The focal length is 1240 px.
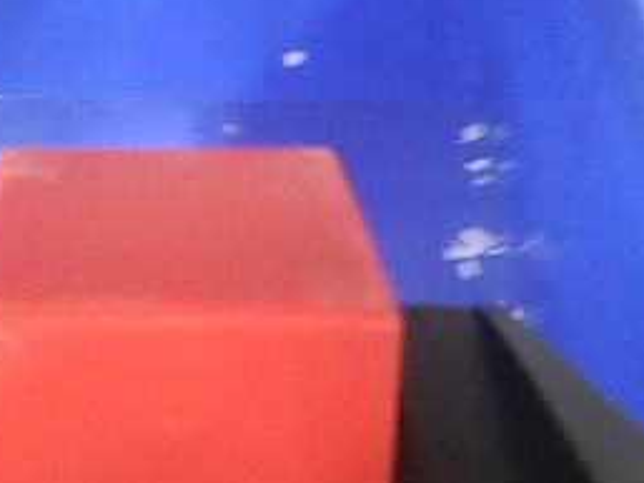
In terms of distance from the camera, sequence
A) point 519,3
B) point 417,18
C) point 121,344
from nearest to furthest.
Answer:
point 121,344
point 519,3
point 417,18

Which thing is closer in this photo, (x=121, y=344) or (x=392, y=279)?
(x=121, y=344)

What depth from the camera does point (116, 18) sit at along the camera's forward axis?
0.497m

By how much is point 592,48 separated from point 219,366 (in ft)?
0.933

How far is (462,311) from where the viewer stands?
4.48 inches

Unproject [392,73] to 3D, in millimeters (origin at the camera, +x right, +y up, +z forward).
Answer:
(29, 69, 518)

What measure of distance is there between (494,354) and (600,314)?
0.268 meters

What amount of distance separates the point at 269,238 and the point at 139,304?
1.6cm

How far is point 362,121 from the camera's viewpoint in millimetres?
521

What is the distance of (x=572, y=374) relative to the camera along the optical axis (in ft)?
0.351

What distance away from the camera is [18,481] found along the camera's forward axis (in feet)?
0.328

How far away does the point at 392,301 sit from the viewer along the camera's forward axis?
0.338 ft

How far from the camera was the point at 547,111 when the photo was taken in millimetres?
419

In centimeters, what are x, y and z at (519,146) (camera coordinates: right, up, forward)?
(7.3, 3.6, 47.4)

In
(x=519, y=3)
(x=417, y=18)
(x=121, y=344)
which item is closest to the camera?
(x=121, y=344)

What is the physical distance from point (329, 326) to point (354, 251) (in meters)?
0.010

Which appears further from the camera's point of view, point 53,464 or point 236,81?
point 236,81

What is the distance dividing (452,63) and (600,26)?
0.164 meters

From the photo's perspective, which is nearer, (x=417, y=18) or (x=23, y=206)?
(x=23, y=206)

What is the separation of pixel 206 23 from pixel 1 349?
0.416m

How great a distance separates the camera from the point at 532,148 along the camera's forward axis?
0.447 m

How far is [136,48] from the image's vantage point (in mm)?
507

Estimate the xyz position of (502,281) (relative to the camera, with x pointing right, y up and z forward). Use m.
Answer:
(0.063, -0.013, 0.463)
